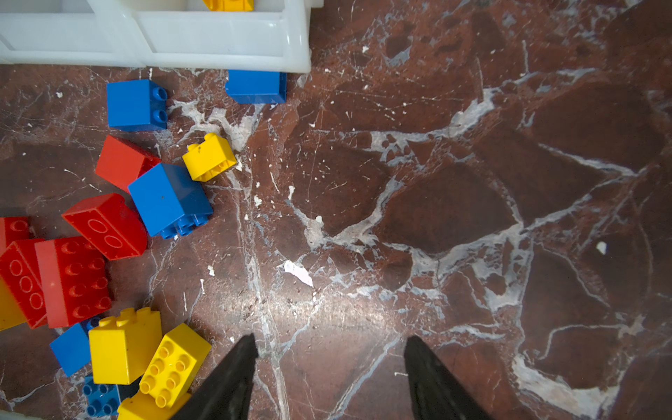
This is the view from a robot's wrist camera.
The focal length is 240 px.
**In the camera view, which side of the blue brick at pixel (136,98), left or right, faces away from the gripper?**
Left

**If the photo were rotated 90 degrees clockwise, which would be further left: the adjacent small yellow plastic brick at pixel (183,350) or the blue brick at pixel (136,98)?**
The adjacent small yellow plastic brick

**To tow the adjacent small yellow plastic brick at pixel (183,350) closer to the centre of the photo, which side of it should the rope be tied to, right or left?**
Right

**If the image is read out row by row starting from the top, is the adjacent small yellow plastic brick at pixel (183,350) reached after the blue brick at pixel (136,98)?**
Yes

